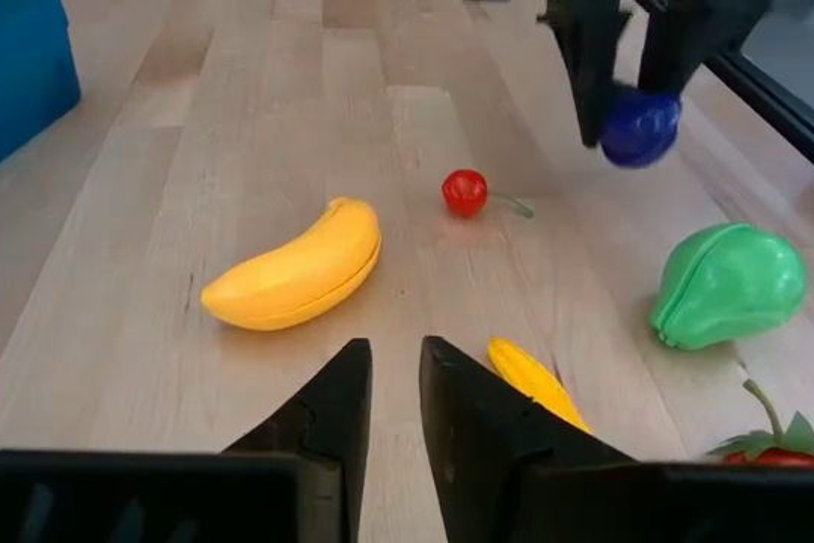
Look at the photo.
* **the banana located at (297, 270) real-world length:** 0.08 meters
